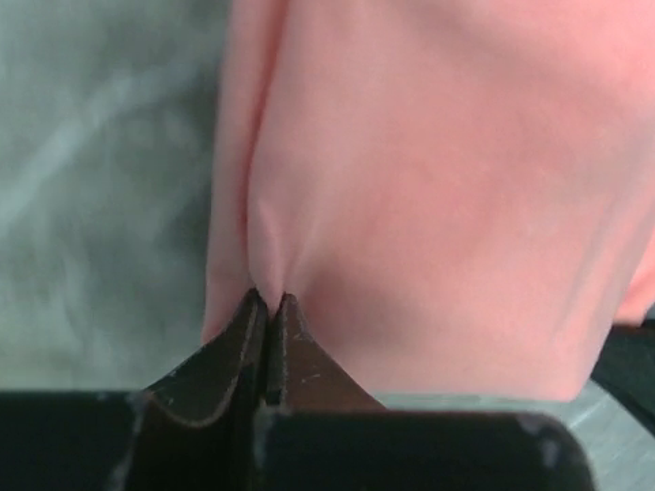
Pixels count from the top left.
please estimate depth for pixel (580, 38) 14.2 centimeters
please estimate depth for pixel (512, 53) 13.7 centimeters
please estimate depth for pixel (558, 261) 17.1 centimeters
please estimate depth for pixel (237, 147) 13.0 centimeters
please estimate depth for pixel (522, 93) 14.3 centimeters
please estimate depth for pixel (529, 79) 14.2 centimeters
